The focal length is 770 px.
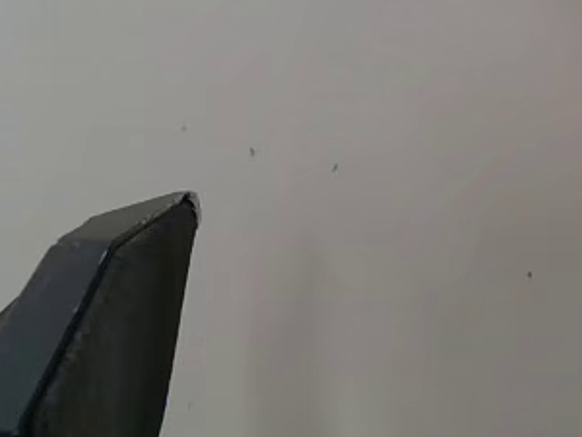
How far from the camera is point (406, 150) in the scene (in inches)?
6.68

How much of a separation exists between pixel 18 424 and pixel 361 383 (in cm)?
10.1

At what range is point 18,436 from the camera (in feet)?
0.20

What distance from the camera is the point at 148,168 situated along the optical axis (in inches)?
7.48

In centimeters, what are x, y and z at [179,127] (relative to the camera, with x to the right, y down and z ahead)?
(-2.7, -2.3, 19.2)

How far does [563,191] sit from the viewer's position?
155mm

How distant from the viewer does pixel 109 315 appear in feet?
0.24

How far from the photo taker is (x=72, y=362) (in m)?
0.07

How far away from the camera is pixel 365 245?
16.4 centimetres

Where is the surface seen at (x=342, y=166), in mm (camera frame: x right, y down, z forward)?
(12, -12, 173)

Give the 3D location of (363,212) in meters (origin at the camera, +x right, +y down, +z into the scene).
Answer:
(0.016, -0.001, 0.167)

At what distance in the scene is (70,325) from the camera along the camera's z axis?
6.9 centimetres

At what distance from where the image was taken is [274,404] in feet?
0.52
